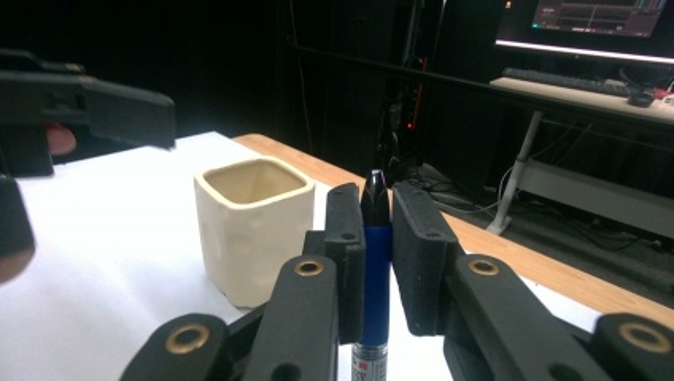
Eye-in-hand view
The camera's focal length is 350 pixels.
What is the direct line distance between the spot at (x=91, y=211) and the spot at (x=309, y=170), in feet? 1.1 ft
hey which is further back, the spot at (x=538, y=115) or the spot at (x=309, y=170) the spot at (x=538, y=115)
Range to the spot at (x=533, y=203), in feet? 6.7 ft
When you look at this picture and think about how far things are from the camera, which would you say is nearer, the spot at (x=627, y=235) or the spot at (x=91, y=211)? the spot at (x=91, y=211)
Give me the range from the camera to the spot at (x=197, y=42). Use feet. 4.4 ft
How far is the spot at (x=627, y=208) from me, looking through this camera, in feet? 4.6 ft
distance the spot at (x=533, y=203) and the spot at (x=627, y=235)
Use feet. 1.5 ft
